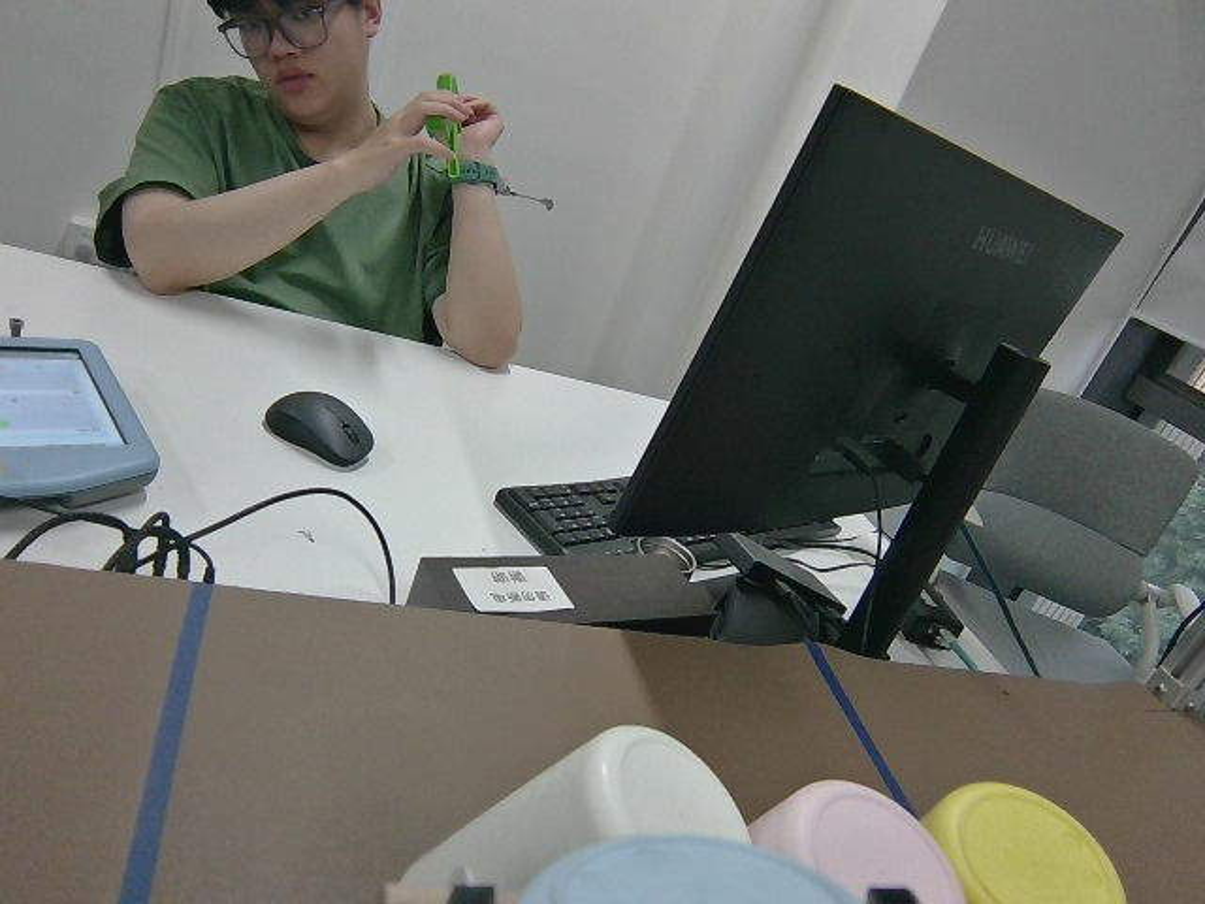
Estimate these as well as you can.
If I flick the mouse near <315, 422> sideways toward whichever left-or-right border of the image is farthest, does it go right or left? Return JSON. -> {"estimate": "right"}
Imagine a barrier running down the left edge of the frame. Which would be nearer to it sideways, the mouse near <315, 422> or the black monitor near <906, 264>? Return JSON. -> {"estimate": "the mouse"}
